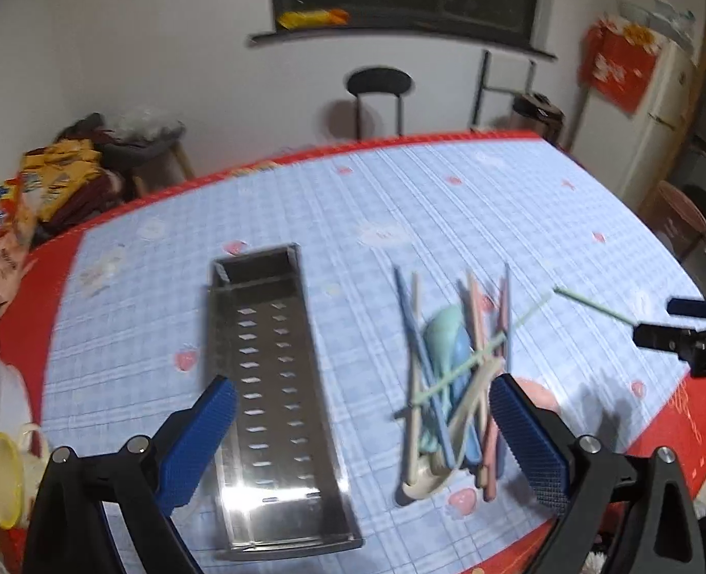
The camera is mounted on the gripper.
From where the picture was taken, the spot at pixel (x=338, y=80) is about 108.2 cm away.
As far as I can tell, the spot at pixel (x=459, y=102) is 130.9 cm from the camera.
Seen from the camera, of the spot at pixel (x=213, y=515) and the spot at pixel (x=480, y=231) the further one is the spot at pixel (x=480, y=231).
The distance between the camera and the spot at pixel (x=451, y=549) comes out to 17.5 cm.
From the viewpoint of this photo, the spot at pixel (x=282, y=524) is 19.2 cm away.
